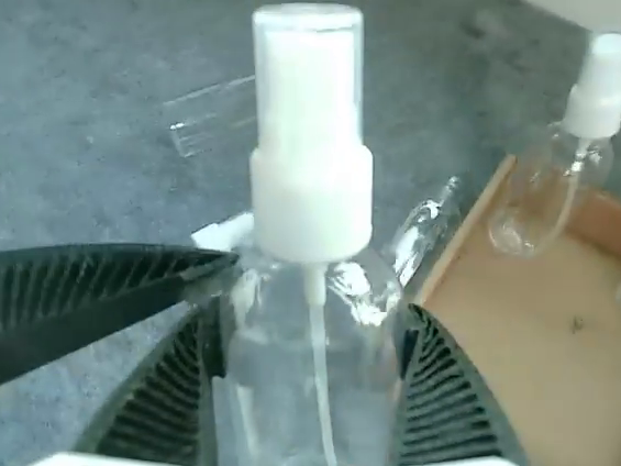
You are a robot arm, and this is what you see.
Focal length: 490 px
closer to camera (pixel (473, 304) vs the bottle located at (296, 302)):
the bottle located at (296, 302)
pixel (555, 395) camera distance:
26.8 centimeters
camera-to-pixel (402, 40) distance:
39.5 centimeters
viewer distance to pixel (214, 365):
10.8 centimeters
pixel (378, 80)-pixel (117, 413) closer to camera:
pixel (117, 413)
Distance (pixel (473, 304), the bottle located at (296, 302)):
21.0 centimeters
